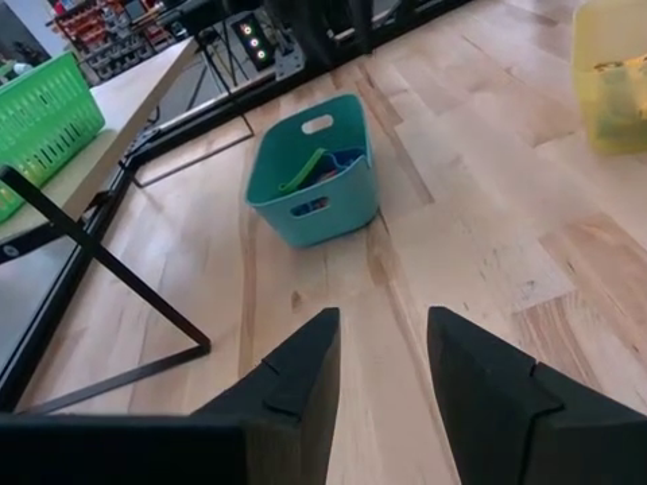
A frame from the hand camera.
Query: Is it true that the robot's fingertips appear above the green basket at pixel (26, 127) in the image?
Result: nope
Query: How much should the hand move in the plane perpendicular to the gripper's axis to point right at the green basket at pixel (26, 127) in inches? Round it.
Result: left by 9 inches, then up by 1 inch
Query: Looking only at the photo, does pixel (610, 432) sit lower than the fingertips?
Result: yep
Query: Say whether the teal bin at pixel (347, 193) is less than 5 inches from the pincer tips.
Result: nope
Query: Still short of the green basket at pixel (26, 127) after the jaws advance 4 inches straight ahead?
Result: yep
